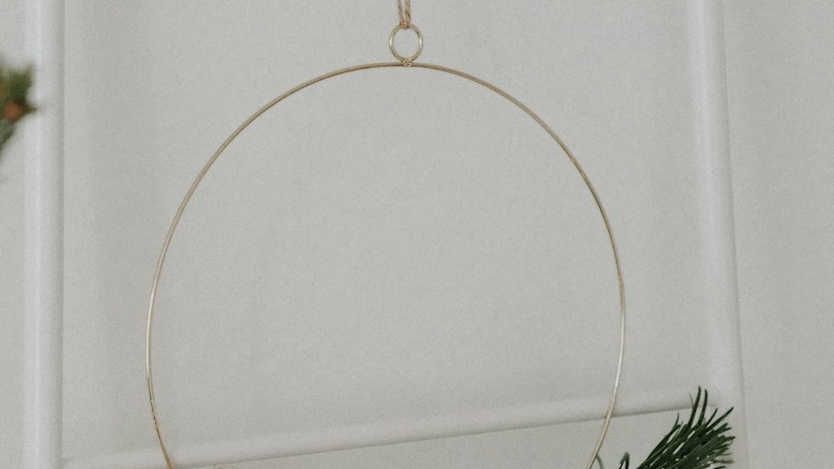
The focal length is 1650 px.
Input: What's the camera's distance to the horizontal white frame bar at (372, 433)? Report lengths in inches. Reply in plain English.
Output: It's roughly 41 in from the lens.
